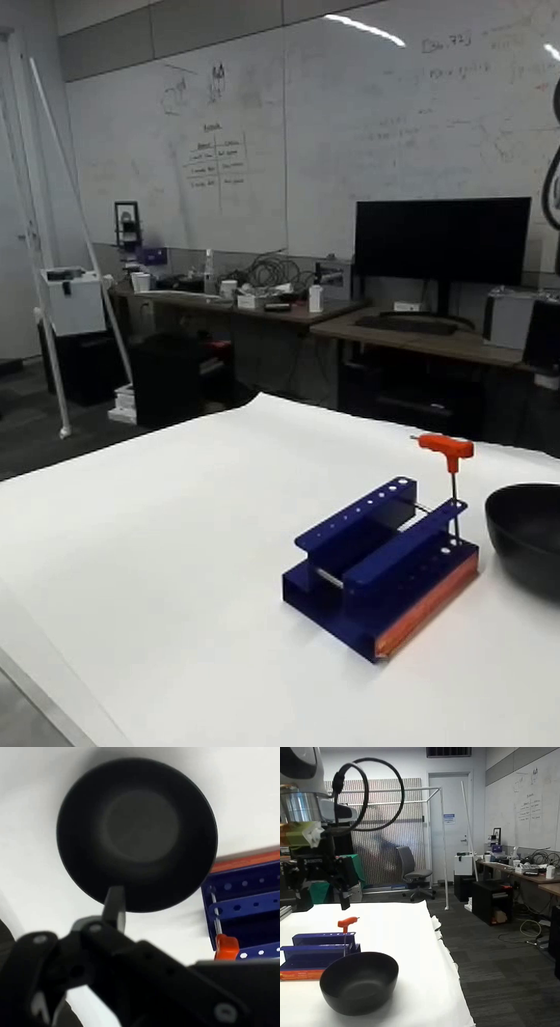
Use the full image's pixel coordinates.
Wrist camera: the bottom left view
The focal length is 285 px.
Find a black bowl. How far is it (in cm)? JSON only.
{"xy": [139, 825], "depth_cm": 37.4}
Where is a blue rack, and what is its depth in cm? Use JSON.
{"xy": [258, 903], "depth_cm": 36.0}
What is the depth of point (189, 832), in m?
0.36
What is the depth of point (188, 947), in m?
0.47
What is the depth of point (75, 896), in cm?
42.3
